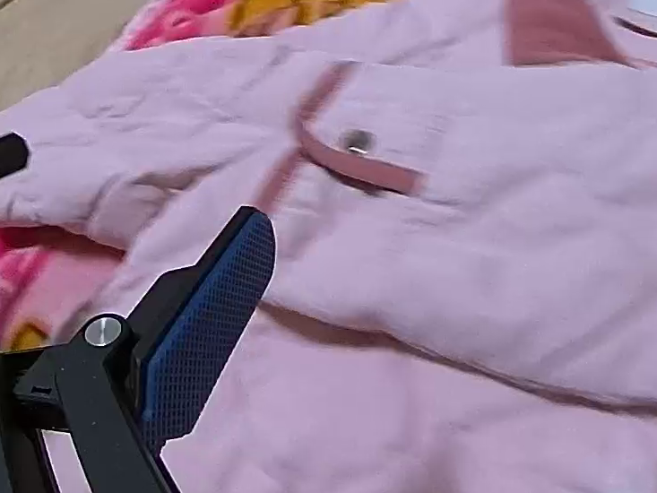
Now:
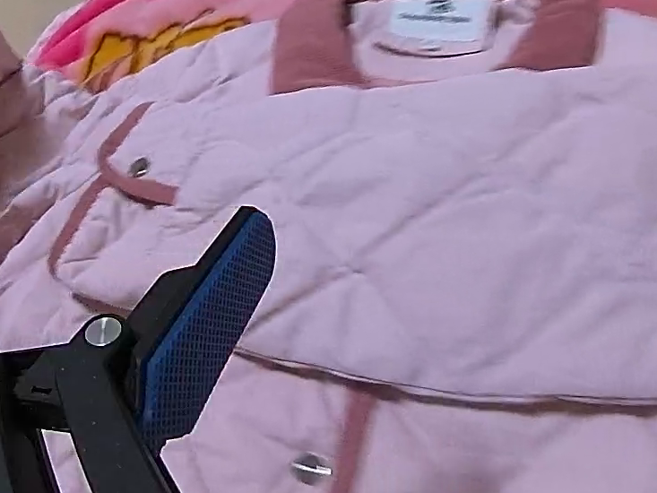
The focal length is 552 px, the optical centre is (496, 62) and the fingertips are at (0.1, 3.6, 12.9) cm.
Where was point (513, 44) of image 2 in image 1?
out of view
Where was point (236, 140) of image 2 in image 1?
[489, 117]
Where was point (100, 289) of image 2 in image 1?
[298, 289]
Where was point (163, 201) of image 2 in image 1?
[397, 187]
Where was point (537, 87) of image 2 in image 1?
out of view
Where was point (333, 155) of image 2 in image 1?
[637, 143]
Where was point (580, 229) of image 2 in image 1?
out of view
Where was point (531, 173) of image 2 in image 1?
out of view
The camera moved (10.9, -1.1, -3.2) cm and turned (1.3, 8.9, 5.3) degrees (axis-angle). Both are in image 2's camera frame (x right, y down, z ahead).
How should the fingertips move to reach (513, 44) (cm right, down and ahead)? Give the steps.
Match in image 1: out of view, so can't triangulate
Depth by eye ≈ 36.2 cm
Right of the camera = (x − centre x) × depth ÷ focal length = (513 − 496) × 36.2 ÷ 552 = 1.1 cm
Down from the camera = (y − centre y) × depth ÷ focal length = (44 − 62) × 36.2 ÷ 552 = -1.2 cm
From the fingertips = (right, down, depth) − fingertips = (1.1, -1.2, 36.2) − (0.1, 3.6, 12.9) = (1.0, -4.8, 23.3) cm
Between the fingers? no
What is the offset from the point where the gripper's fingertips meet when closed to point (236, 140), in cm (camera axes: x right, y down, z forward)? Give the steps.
Match in image 1: (489, 117)
Lens distortion: too large to triangulate
Depth by eye ≈ 29.0 cm
Right of the camera ≈ -15.0 cm
Down from the camera ≈ 4.5 cm
From the fingertips = (right, down, depth) − fingertips = (-15.0, 4.5, 29.0) − (0.1, 3.6, 12.9) = (-15.1, 0.9, 16.1) cm
Between the fingers? no
